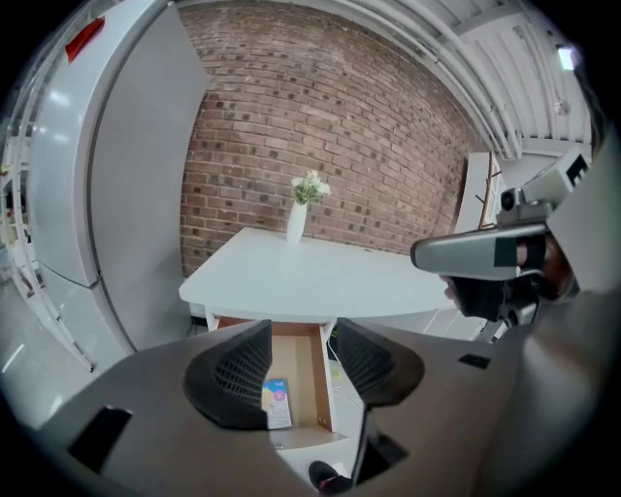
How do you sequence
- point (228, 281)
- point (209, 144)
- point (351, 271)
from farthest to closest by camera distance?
point (209, 144) → point (351, 271) → point (228, 281)

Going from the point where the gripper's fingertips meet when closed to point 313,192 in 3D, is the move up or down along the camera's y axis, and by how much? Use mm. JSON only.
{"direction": "up", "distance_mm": 278}

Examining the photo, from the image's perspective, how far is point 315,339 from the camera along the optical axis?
1.300ft

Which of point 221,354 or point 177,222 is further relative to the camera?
point 177,222

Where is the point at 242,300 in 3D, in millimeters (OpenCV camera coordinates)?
(-121, 93, 246)

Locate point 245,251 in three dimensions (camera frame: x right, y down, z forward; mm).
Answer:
(-203, 8, 454)

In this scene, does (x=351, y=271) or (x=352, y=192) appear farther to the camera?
(x=352, y=192)

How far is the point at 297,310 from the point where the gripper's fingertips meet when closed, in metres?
0.163

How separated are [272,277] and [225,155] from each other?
0.682 m

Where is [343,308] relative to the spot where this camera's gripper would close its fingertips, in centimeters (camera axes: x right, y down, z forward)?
(6.5, 7.1, 18.3)

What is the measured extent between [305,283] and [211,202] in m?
0.679

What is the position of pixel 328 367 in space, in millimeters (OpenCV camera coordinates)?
(50, 294, 306)

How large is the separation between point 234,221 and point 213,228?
0.406 feet

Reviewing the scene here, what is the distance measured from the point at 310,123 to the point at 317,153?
17.2 centimetres

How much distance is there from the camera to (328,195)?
2.603 ft

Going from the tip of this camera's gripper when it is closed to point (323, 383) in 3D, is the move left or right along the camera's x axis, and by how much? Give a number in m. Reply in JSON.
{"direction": "right", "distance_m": 0.030}

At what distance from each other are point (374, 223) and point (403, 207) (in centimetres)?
27.7

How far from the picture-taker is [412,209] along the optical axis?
948 millimetres

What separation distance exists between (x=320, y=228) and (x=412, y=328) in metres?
0.720

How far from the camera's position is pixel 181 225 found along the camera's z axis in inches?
26.20

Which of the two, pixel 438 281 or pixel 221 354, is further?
pixel 438 281

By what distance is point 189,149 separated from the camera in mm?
545

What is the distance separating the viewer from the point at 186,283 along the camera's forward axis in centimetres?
23.5

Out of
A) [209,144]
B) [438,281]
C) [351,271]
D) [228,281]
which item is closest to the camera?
[228,281]

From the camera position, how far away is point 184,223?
66.6 cm

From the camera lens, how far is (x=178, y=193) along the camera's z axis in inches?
21.34

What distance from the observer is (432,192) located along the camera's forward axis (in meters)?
0.942
